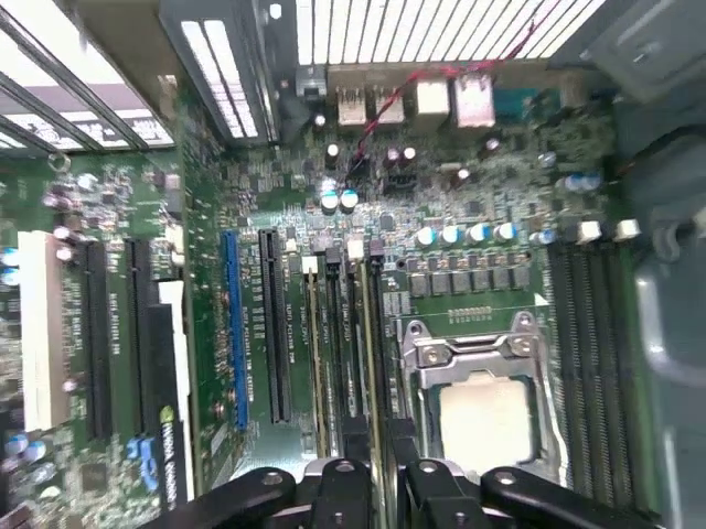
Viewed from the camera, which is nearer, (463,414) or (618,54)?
(618,54)

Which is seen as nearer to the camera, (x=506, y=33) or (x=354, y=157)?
(x=506, y=33)

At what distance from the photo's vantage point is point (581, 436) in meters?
0.22

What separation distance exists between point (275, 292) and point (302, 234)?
0.03 meters

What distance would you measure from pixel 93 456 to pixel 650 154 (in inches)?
11.61

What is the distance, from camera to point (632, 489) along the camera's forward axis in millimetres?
215

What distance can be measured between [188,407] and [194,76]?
0.11 meters

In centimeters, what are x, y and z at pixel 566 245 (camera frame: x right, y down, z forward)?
(10.7, -1.2, 21.7)

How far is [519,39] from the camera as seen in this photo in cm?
17.4

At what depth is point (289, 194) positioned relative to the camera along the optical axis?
21.4cm

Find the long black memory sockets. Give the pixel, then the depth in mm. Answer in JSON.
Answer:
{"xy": [338, 352], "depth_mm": 208}

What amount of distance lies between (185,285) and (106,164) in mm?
106

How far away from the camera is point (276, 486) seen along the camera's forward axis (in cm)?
9.9

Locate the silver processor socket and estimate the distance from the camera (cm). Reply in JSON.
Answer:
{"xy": [478, 385], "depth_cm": 20.8}

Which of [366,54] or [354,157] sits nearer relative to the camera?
[366,54]

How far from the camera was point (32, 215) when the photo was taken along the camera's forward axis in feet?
0.66

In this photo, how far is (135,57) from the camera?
129mm

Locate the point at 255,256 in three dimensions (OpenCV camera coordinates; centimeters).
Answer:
(-4.7, -0.7, 21.1)

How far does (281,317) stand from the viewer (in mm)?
207
